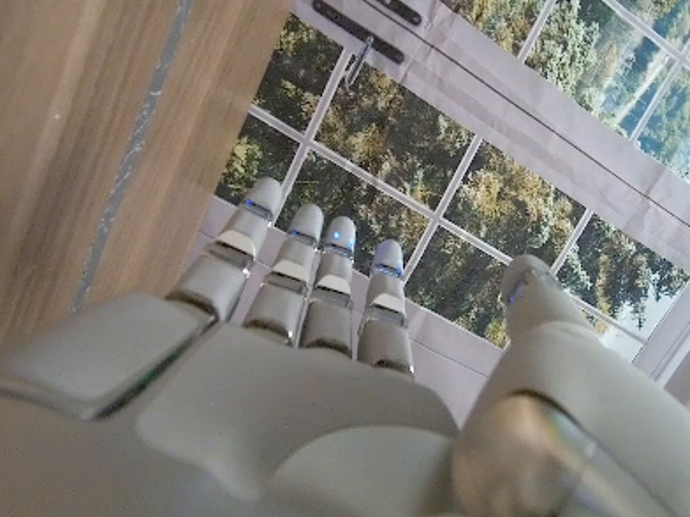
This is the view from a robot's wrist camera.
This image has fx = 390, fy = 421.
Q1. closer to camera: the spot at pixel 613,245 or the spot at pixel 27,41? Format: JSON
A1. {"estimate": "spot at pixel 27,41"}

Q2. I wonder if the spot at pixel 66,155 is further away from the camera than the spot at pixel 236,62. Format: JSON
A2. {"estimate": false}

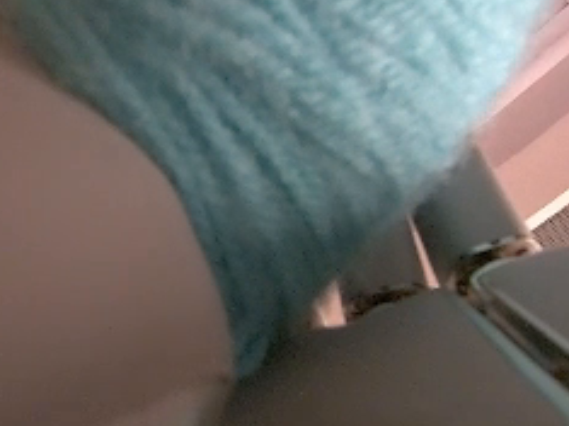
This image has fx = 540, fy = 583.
Q3. closer to camera: the spot at pixel 558,68 or the spot at pixel 301,107? Format: JSON
A3. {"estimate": "spot at pixel 301,107"}

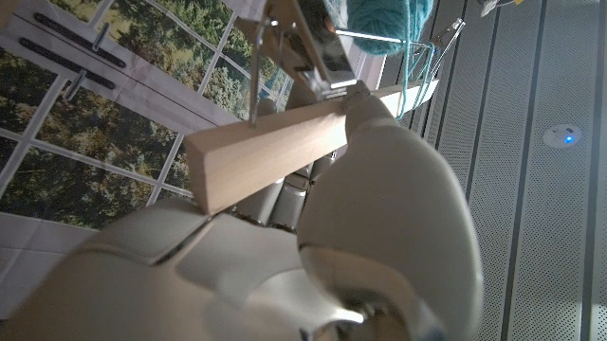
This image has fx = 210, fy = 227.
Q4. closer to camera: the spot at pixel 83,12 or the spot at pixel 493,40? Format: JSON
A4. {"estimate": "spot at pixel 83,12"}

